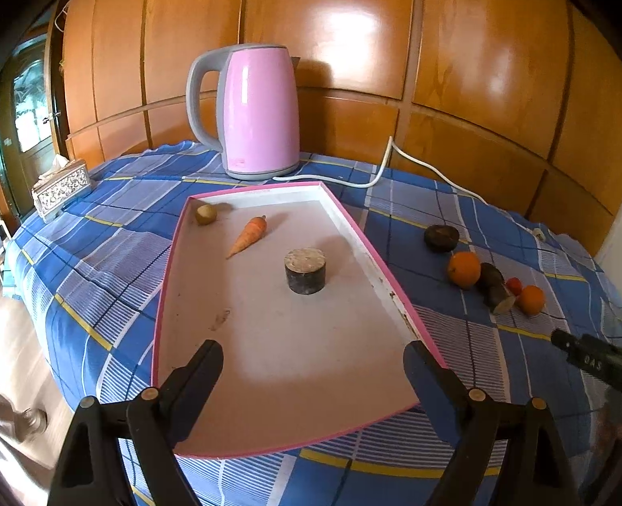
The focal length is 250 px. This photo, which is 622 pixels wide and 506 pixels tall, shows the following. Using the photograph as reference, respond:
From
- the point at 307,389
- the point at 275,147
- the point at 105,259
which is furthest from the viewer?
the point at 275,147

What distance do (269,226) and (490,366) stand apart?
11.03 inches

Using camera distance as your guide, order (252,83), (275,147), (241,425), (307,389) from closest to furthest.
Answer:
(241,425), (307,389), (252,83), (275,147)

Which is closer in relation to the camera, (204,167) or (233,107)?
(233,107)

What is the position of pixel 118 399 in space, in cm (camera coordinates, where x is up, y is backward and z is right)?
(-11.1, -12.3, -15.3)

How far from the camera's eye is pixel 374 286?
0.220m

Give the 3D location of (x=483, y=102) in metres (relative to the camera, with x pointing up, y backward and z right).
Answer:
(0.323, -0.348, 0.354)

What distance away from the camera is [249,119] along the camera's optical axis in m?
0.341

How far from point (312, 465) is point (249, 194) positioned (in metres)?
0.306

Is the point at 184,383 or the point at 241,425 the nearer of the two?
the point at 184,383

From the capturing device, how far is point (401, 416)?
0.133 m

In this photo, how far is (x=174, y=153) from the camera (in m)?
0.567

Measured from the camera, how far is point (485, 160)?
422mm

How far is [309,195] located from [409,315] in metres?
0.223

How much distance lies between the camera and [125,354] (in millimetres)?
149

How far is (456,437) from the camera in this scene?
0.166ft

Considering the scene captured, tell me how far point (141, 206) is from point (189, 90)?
208mm

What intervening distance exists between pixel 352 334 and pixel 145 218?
338 millimetres

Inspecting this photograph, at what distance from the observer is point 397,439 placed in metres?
0.120

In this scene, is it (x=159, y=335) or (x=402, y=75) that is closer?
(x=159, y=335)

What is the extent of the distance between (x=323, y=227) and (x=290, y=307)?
0.413 ft

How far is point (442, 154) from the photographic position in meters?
0.454

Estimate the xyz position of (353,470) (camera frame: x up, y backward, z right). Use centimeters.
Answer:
(-13.3, -10.6, 2.6)
